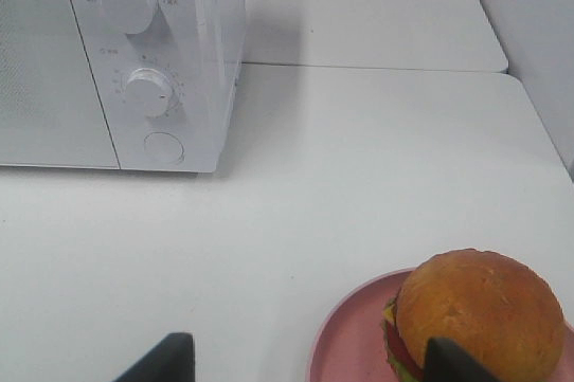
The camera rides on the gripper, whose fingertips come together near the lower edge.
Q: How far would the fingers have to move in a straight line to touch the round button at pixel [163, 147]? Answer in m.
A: 0.408 metres.
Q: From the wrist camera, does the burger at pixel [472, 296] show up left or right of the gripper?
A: Right.
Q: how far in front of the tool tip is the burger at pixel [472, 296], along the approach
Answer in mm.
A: 161 millimetres.
